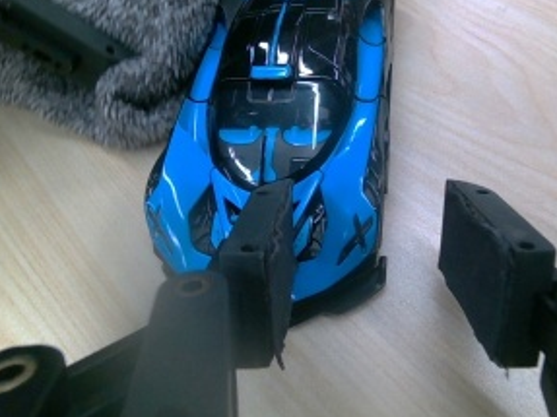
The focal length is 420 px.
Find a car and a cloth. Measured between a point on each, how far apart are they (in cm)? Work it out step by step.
Car: pixel (284, 115), depth: about 12.2 cm
Cloth: pixel (150, 4), depth: about 13.8 cm
Offset in the image plane: about 6.0 cm
Depth offset = 13.8 - 12.2 = 1.6 cm
Total distance = sqrt(offset in the image plane^2 + depth offset^2) = sqrt(6.0^2 + 1.6^2) = 6.2 cm
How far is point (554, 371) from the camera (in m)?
0.068
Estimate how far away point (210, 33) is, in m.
0.145
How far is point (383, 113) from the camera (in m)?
0.123
